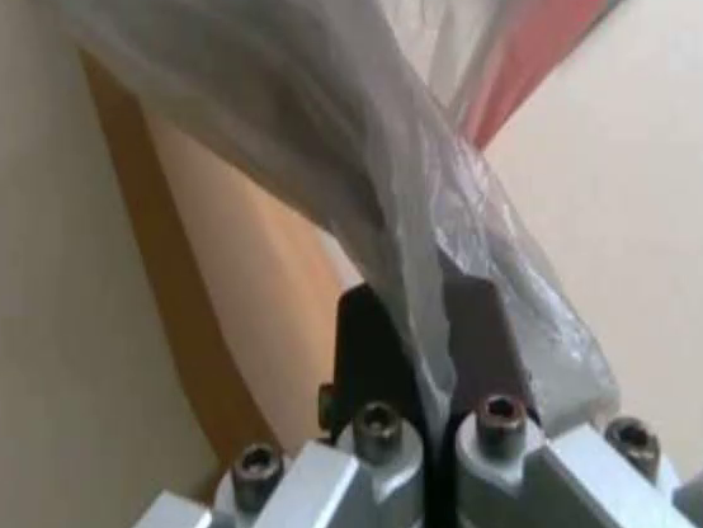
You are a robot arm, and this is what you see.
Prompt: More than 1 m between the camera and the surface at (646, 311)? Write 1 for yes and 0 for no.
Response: 0

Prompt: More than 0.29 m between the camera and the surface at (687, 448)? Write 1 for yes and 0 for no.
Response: 1

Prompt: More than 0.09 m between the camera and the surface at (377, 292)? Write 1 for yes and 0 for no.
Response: 1

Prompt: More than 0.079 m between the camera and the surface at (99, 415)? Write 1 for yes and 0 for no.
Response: 1

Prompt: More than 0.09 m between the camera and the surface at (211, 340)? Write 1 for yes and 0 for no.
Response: 1

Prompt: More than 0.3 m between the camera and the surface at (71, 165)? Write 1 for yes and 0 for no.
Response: 0

